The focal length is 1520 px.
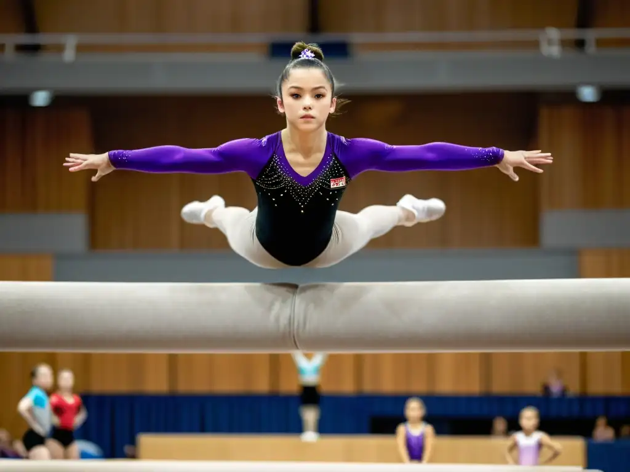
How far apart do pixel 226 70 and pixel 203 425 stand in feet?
15.7

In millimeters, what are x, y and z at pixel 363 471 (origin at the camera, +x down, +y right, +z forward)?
(782, 162, 5047)

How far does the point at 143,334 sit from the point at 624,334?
57.3 inches

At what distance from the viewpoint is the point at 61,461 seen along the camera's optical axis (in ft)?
17.0

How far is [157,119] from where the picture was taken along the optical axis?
23844mm

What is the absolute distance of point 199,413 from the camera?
20.6 metres

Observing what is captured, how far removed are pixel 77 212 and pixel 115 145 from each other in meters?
2.06

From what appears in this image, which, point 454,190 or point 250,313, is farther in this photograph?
point 454,190

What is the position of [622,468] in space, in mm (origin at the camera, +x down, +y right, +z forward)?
(2279, 3013, 14906)

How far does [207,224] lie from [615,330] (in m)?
2.69

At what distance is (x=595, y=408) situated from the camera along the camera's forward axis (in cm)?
1936

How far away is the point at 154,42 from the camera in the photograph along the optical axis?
20812 millimetres

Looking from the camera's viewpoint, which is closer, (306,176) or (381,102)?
(306,176)

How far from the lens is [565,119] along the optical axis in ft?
72.0

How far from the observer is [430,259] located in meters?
19.5

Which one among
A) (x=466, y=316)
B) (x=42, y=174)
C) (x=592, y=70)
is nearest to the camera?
(x=466, y=316)

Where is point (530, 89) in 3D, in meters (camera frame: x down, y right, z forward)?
(-1.88, 2.77, 19.55)

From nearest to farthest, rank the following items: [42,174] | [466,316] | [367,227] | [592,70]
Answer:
[466,316], [367,227], [592,70], [42,174]

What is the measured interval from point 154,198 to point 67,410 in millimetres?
12723

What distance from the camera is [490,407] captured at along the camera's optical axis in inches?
777

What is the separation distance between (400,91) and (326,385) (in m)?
4.48

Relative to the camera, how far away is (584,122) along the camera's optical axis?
21969 millimetres
